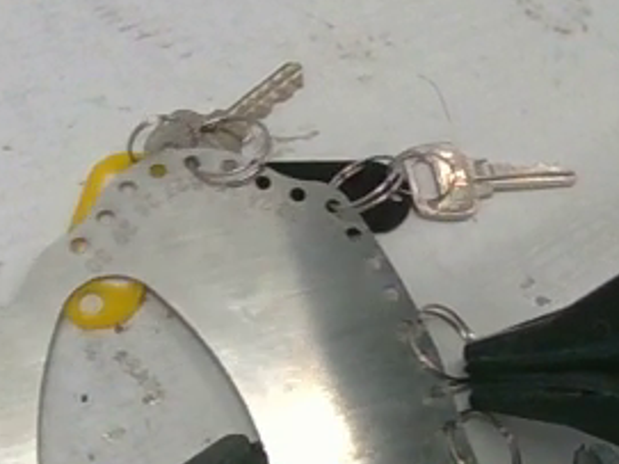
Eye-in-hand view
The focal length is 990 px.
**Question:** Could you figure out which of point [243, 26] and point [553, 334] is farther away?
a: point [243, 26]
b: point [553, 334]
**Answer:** a

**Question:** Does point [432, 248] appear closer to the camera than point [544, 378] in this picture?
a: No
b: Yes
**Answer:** a

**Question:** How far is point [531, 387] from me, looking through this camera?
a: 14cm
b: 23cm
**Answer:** b

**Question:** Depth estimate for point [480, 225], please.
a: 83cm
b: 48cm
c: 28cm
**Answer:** c

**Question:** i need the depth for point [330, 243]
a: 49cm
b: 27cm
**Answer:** b

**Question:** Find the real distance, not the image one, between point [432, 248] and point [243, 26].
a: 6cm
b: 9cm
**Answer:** b

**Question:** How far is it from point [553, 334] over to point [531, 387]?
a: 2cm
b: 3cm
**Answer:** a

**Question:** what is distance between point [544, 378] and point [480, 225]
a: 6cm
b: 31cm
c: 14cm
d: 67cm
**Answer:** a

